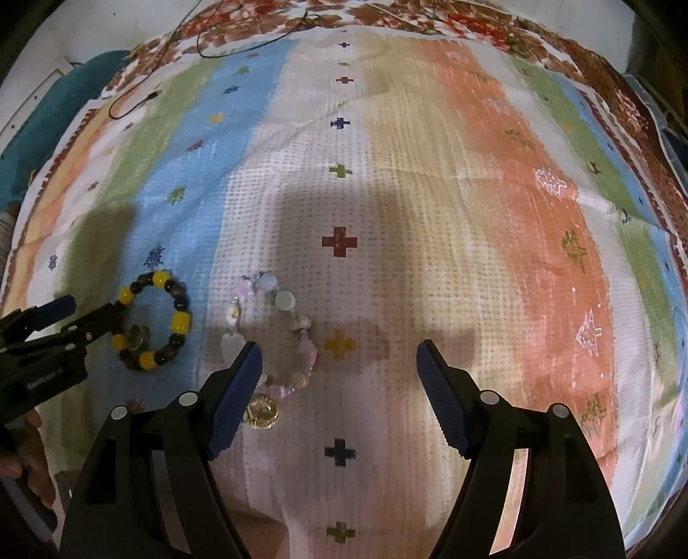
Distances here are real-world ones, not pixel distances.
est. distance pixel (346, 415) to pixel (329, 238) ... 10 cm
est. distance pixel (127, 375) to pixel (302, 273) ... 15 cm
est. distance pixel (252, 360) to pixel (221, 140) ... 20 cm
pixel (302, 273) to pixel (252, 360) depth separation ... 5 cm
